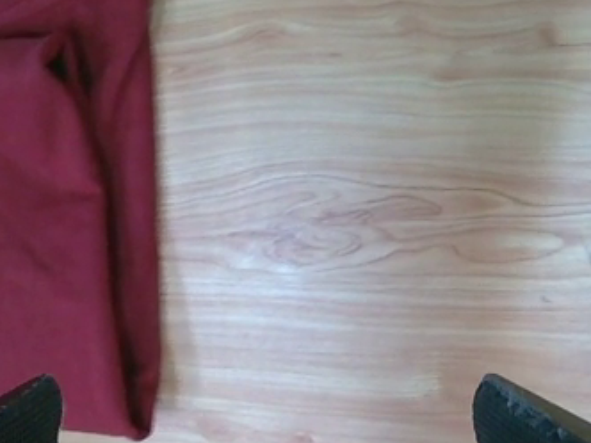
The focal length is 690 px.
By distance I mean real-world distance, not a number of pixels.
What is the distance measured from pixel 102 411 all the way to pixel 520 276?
20.8 centimetres

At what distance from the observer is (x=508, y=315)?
296mm

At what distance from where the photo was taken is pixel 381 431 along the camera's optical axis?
0.324 metres

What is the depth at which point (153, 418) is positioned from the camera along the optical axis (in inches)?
14.05

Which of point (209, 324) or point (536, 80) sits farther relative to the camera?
point (209, 324)

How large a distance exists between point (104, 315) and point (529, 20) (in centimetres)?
22.2

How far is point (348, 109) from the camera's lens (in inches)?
11.69

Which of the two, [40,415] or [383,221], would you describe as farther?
[383,221]

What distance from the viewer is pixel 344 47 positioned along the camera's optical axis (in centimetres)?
29.2

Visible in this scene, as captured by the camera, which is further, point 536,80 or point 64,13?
point 64,13

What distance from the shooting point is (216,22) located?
1.001ft

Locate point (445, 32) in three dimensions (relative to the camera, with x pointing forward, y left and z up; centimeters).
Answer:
(28.0, -5.9, 7.3)

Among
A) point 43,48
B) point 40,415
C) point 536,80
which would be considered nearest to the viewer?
point 40,415

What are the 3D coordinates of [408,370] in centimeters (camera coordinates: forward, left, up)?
(31.4, -5.2, -6.9)

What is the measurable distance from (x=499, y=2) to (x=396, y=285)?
0.120m

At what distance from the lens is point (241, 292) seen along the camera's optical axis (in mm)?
329

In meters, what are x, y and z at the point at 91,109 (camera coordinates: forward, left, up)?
(0.316, 0.092, 0.050)

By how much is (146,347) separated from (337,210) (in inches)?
4.79

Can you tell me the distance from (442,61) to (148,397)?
0.704 feet

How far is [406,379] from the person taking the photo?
315 millimetres

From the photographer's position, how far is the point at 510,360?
29.9 cm

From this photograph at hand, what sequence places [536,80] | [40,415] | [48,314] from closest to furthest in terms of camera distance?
[40,415] → [536,80] → [48,314]

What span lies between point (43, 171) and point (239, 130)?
0.300ft
